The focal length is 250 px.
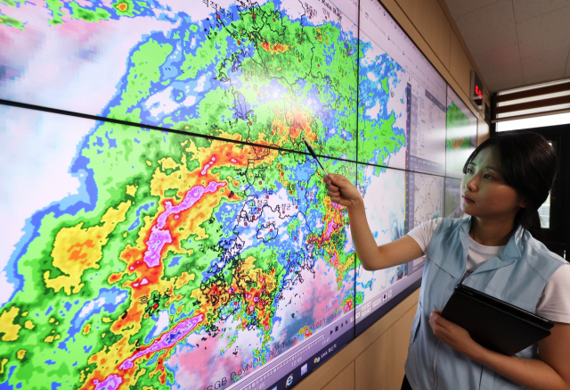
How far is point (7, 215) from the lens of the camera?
0.37 meters

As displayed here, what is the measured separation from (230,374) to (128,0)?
0.90 metres

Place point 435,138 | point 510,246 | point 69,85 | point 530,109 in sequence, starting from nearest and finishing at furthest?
point 69,85 < point 510,246 < point 435,138 < point 530,109

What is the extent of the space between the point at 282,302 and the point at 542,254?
82 centimetres

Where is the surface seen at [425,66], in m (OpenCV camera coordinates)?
(1.02, -0.93, 1.79)

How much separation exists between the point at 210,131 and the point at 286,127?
29 cm

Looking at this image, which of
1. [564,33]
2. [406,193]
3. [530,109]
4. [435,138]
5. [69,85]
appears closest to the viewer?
[69,85]

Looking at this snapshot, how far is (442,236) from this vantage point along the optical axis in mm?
1021

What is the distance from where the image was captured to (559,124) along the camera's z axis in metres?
3.71

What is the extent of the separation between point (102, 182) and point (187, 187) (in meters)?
0.16

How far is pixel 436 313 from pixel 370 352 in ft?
1.96

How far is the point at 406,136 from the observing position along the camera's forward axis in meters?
1.55

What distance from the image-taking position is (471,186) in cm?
89

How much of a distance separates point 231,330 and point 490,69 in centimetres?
449

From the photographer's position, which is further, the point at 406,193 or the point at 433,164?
the point at 433,164

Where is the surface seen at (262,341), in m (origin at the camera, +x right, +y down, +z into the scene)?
(-0.07, 0.45, 0.75)

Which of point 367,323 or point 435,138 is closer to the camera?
point 367,323

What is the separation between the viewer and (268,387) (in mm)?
775

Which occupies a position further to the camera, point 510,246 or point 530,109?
point 530,109

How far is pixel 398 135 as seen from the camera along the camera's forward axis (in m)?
1.46

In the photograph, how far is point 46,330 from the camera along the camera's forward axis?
40 centimetres

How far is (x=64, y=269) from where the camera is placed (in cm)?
42

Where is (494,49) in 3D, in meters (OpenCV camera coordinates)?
(2.43, -1.68, 2.86)
